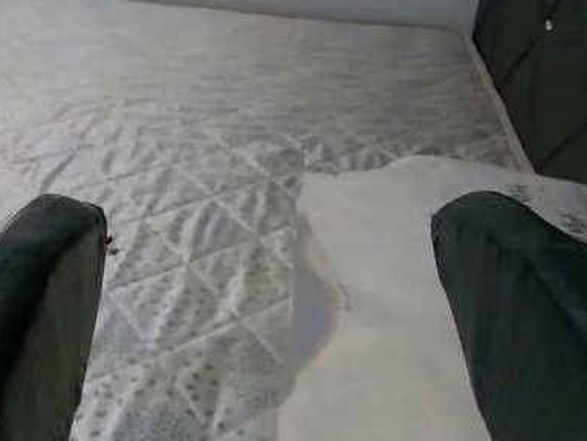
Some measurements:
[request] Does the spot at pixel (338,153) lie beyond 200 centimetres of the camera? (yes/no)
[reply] No.
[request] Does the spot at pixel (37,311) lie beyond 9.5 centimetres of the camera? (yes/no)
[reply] No.
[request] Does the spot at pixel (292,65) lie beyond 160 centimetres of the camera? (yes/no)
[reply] No.
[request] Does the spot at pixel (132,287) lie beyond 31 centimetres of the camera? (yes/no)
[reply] Yes.
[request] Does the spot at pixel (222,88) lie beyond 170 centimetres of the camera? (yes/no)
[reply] No.
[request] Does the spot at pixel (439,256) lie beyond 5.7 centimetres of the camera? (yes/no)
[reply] Yes.
